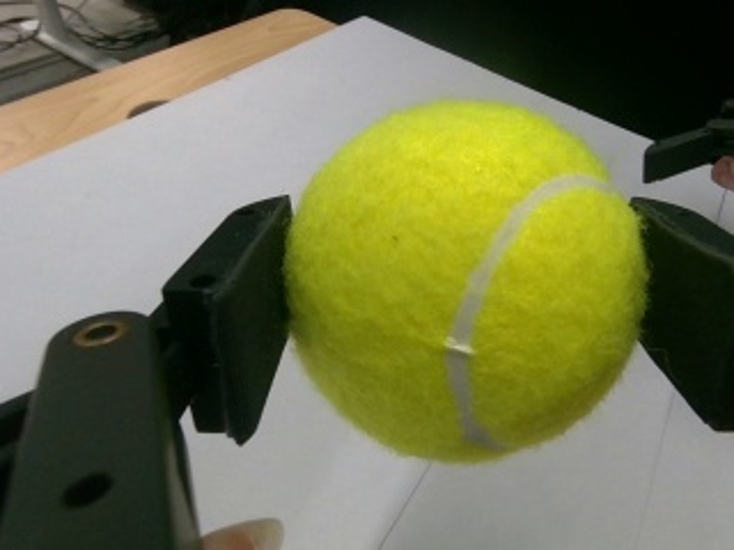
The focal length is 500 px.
Q: The tennis ball — how wide is it in reality? Reply in plain English.
A: Around 63mm, I'd say.
